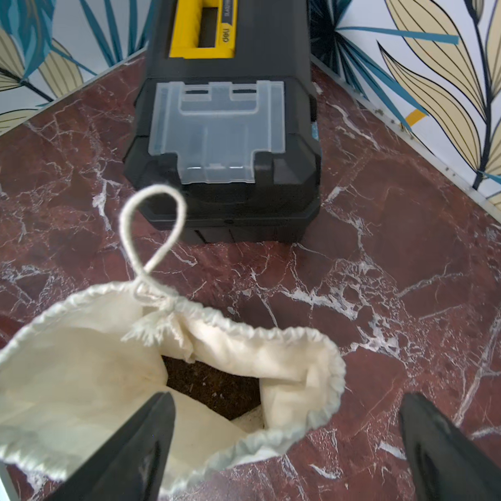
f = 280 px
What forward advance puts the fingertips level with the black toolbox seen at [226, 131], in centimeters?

22.5 centimeters.

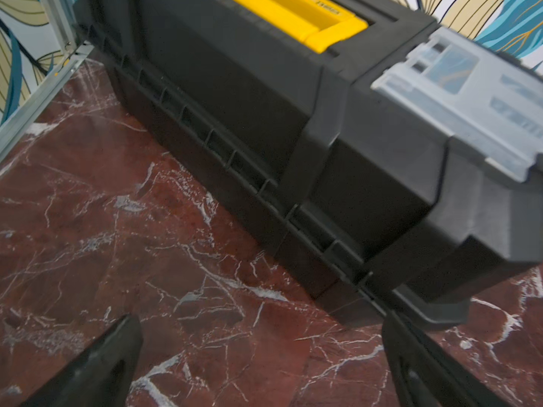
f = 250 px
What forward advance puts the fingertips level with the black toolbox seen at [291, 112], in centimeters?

8.0 centimeters.

